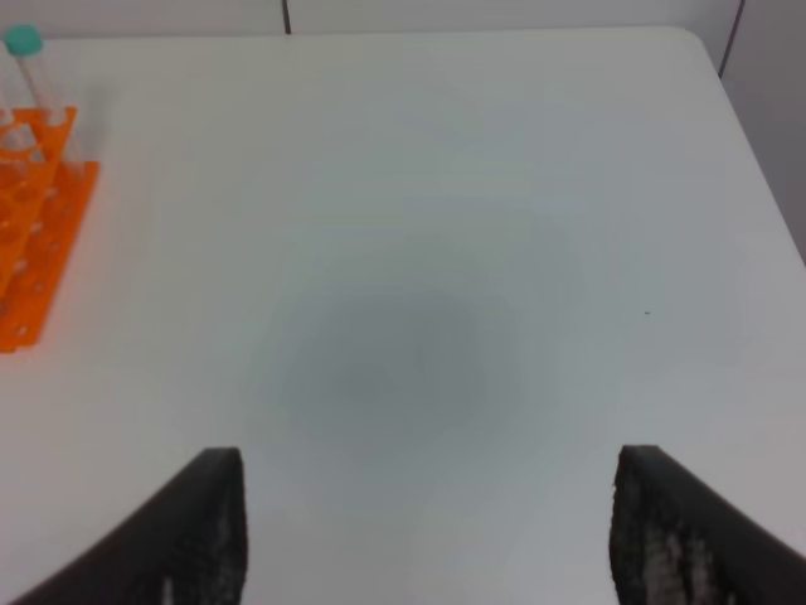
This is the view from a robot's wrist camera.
Question: Along the gripper's forward direction, how far do the fingertips have left to the rack at [32, 241]? Roughly is fine.
Answer: around 37 cm

Question: sideways move needed to align with the rack at [32, 241]? Roughly is fine.
Answer: left: 22 cm

